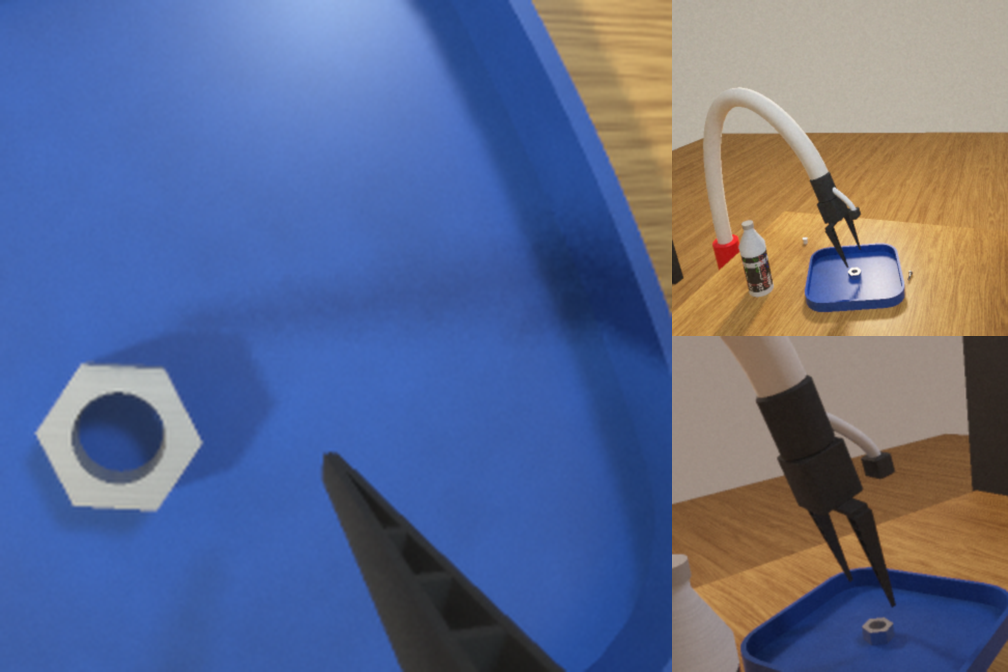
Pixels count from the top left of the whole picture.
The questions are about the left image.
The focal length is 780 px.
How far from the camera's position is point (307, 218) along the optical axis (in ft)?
0.640

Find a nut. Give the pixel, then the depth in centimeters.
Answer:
[109,478], 17.3 centimeters

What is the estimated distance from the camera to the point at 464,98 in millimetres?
206

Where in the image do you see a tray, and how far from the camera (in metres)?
[196,201], 0.188 metres

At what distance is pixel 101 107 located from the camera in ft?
0.599

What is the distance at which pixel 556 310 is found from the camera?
0.212m
